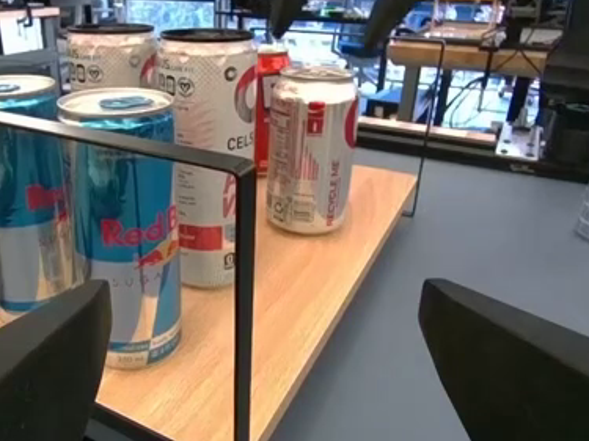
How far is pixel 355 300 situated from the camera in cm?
42.0

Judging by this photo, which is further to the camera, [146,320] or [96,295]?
[146,320]

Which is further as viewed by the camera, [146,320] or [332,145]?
[332,145]

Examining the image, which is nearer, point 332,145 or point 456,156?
point 332,145

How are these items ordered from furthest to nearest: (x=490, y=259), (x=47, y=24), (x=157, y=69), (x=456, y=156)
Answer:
(x=47, y=24) > (x=456, y=156) > (x=490, y=259) > (x=157, y=69)

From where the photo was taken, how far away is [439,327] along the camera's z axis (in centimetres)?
10.5

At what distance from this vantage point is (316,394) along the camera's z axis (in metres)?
0.321

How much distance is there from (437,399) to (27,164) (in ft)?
0.900

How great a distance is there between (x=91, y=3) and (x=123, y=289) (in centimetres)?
494.5

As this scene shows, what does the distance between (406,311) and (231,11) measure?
4330 millimetres

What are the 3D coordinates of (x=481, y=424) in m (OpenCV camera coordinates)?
(0.031, 0.035, 0.092)

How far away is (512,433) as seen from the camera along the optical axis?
8.5 centimetres

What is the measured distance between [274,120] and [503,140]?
0.536m

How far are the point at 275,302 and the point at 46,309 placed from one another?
24.3 cm

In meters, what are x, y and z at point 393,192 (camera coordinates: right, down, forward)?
(0.092, -0.027, 0.505)

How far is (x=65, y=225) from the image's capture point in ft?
0.844

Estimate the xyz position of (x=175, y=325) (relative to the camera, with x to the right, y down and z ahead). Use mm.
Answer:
(-64, 56, 264)

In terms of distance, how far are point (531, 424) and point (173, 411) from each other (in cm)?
18.7

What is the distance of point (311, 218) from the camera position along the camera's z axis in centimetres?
40.2

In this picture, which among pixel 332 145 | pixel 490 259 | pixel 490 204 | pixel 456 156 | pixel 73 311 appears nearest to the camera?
pixel 73 311

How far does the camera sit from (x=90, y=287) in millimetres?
96

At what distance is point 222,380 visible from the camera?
0.837ft

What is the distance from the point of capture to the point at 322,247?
1.290ft
